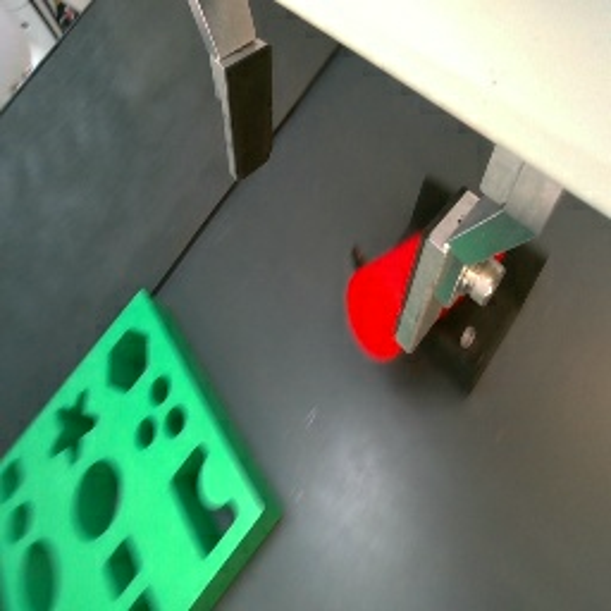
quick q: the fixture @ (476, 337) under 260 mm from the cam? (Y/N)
N
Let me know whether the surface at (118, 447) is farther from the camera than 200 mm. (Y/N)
Y
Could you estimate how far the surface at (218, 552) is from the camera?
Approximately 301 mm.
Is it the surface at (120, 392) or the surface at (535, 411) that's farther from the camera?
The surface at (120, 392), it's more distant.
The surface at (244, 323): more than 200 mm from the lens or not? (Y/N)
Y
